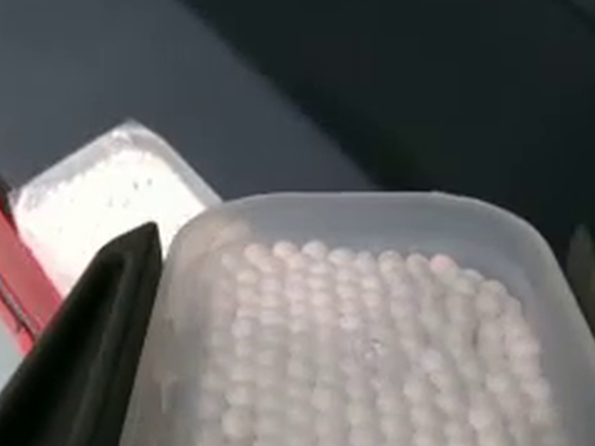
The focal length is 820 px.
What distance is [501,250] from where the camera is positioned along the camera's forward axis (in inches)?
4.68

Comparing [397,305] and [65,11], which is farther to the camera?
[65,11]

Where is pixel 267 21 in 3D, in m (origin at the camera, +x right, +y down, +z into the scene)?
(-0.016, -0.106, 0.444)

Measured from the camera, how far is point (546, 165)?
0.386 meters

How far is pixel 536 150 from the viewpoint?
1.283 ft

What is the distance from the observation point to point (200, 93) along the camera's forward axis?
42.0cm

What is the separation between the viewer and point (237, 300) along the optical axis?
0.111m

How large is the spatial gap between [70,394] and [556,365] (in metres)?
0.059

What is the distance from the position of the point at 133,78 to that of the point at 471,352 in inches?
13.86

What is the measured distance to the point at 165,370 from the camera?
101 millimetres

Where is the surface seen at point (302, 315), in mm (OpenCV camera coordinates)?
(1, 13, 109)

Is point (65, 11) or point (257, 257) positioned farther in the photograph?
point (65, 11)

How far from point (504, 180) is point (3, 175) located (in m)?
0.238

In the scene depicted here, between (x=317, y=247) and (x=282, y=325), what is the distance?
1.6 centimetres

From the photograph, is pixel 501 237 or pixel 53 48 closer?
pixel 501 237

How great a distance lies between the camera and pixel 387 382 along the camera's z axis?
100 millimetres

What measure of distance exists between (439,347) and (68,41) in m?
0.382

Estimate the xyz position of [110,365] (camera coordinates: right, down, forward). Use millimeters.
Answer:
(-21, 16, 92)

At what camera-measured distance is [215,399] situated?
98mm

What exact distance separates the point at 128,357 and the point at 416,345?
3.6cm

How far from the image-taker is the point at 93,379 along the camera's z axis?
0.295 feet
